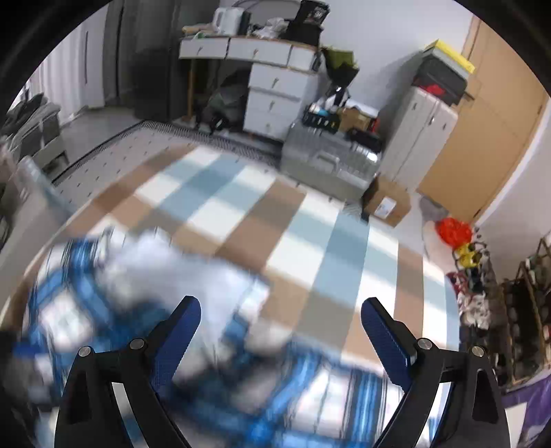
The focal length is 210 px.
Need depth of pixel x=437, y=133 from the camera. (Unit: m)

approximately 0.812 m

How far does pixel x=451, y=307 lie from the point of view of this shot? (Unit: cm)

approximately 29.1 cm

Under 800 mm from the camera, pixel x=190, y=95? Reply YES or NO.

NO

